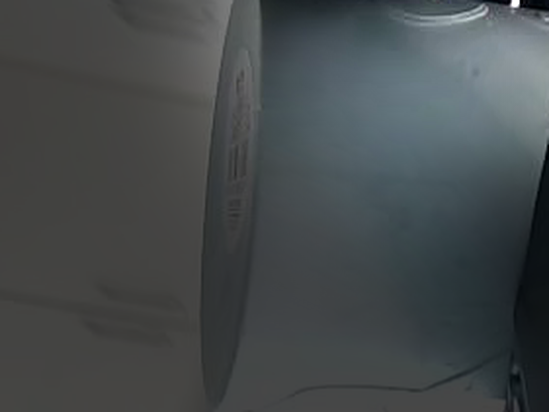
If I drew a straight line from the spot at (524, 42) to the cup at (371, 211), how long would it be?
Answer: Approximately 3.4 cm.
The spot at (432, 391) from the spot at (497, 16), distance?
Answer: Looks like 5.4 cm.
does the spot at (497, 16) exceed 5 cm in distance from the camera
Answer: yes
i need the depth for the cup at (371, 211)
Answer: Depth: 7.4 cm.
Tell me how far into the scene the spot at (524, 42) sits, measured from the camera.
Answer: Depth: 7.8 cm.
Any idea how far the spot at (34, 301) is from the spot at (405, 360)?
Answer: The distance is about 108.8 cm.
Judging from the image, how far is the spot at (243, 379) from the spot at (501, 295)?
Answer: I'd say 3.4 cm.
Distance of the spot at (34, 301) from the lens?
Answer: Around 108.2 cm.
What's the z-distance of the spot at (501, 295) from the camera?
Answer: Close to 7.2 cm.
